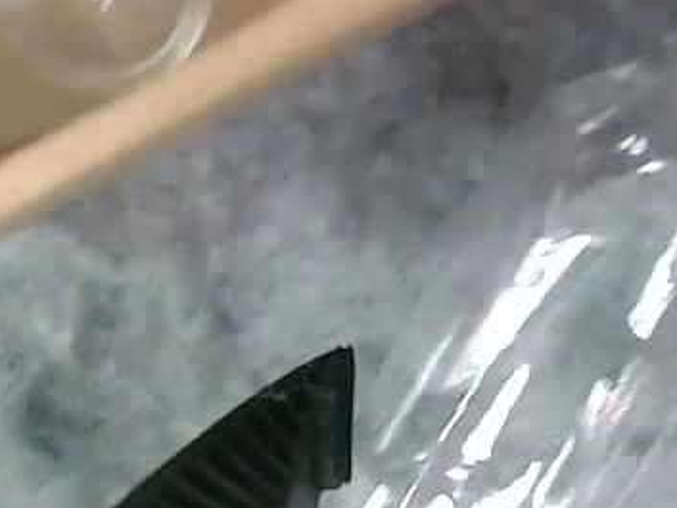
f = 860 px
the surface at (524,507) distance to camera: 15.1 cm
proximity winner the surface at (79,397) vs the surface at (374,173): The surface at (374,173)
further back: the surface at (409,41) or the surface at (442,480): The surface at (442,480)
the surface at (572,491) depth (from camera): 14.7 cm
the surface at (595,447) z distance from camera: 14.3 cm
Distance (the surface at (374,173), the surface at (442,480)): 5.7 cm
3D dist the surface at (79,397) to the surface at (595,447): 9.7 cm
